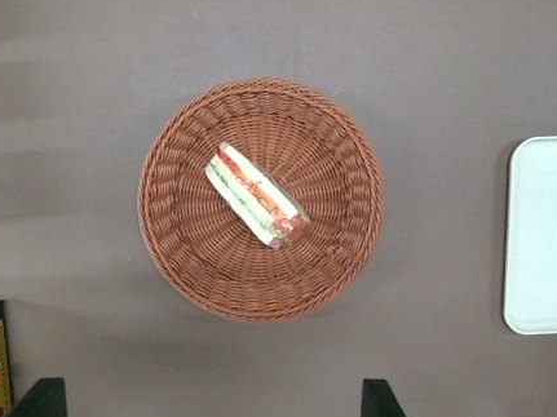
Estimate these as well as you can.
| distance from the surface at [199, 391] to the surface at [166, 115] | 0.358 m |
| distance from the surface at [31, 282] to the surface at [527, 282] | 0.634 m |
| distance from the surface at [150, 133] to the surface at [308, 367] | 0.360 m |
